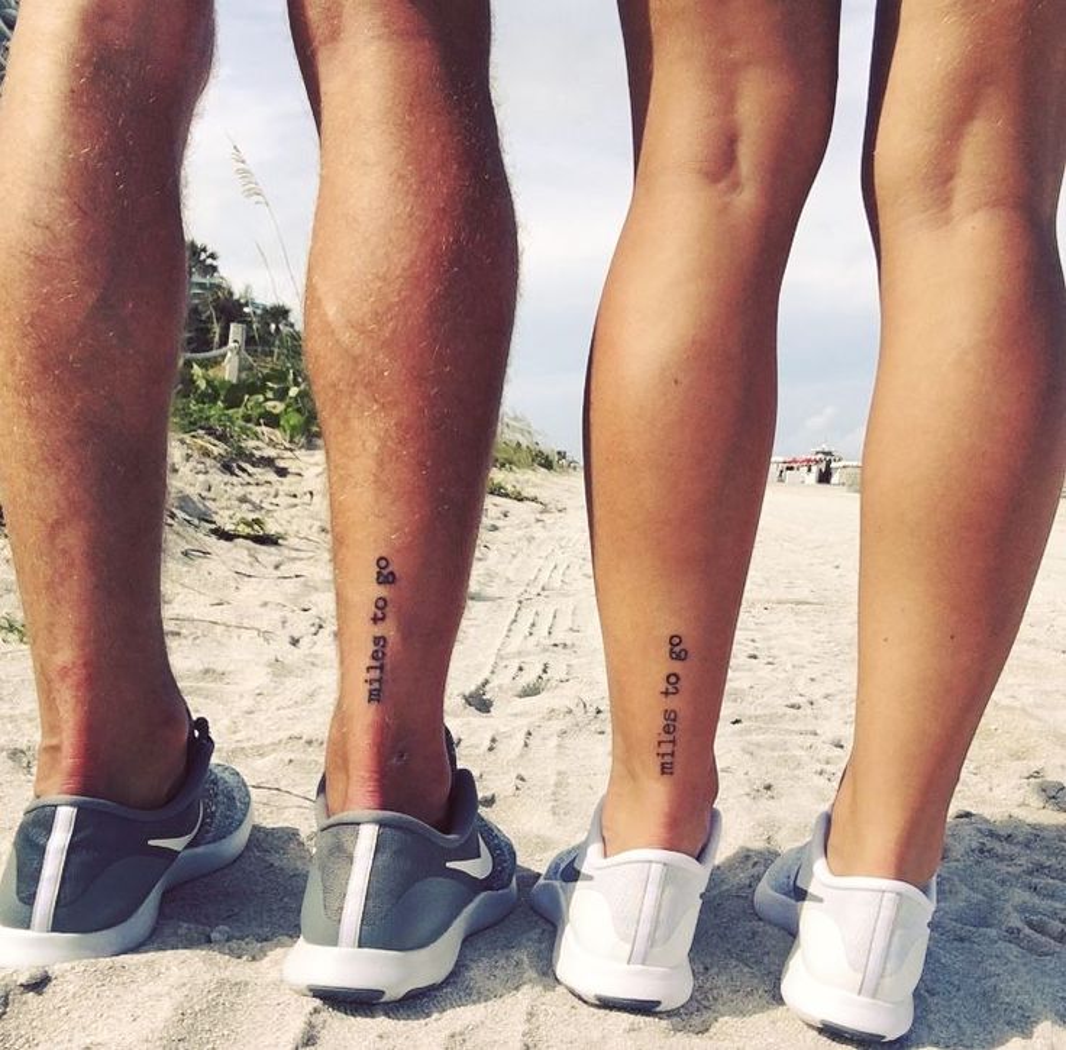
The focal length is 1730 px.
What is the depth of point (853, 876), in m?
0.907
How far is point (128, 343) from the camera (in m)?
0.905
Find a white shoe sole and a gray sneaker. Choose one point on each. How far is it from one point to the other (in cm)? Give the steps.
White shoe sole: pixel (391, 965), depth ≈ 88.4 cm
Gray sneaker: pixel (399, 900), depth ≈ 89.4 cm
Offset across the image ≈ 3.1 cm
Depth offset = 89.4 - 88.4 = 1.0 cm
Total distance = √(offset across the image² + depth offset²) = √(3.1² + 1.0²) = 3.3 cm
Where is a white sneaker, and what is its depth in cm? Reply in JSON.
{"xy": [848, 940], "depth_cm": 89.3}
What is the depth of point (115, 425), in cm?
90.5
